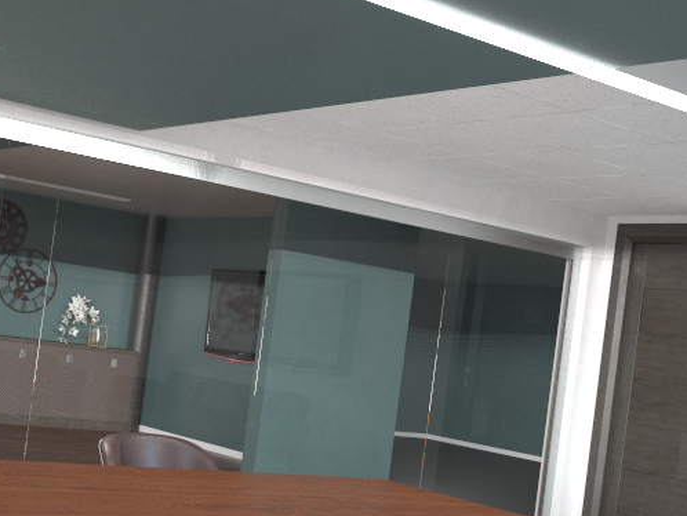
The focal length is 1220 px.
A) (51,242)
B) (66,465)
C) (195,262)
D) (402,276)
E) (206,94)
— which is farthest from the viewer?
(402,276)

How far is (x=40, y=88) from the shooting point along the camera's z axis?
5122 mm

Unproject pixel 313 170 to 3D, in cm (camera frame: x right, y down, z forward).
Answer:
(-16, -47, 661)

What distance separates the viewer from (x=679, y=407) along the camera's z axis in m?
7.50

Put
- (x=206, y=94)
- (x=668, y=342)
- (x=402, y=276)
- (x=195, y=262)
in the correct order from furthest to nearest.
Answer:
(x=668, y=342)
(x=402, y=276)
(x=195, y=262)
(x=206, y=94)

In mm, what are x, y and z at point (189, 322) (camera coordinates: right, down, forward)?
(-791, 330, 6251)

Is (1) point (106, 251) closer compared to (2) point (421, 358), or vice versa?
(1) point (106, 251)

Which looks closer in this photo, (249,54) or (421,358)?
(249,54)

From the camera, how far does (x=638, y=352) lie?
7.81m

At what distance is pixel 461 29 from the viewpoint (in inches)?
133

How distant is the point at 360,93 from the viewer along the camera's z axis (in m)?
4.43

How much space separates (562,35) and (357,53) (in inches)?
28.5

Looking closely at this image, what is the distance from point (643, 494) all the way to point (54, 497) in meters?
5.60

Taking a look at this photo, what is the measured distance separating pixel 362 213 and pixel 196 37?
3101 mm

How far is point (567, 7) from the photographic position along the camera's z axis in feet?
10.2

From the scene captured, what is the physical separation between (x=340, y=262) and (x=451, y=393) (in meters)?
1.18

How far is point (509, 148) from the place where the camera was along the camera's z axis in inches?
239

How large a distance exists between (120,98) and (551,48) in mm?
2219

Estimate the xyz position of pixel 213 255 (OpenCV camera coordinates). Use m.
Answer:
(-0.68, -0.01, 6.33)

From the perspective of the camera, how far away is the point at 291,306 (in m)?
6.65

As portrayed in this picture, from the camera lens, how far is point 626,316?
26.0ft

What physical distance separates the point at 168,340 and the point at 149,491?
324cm
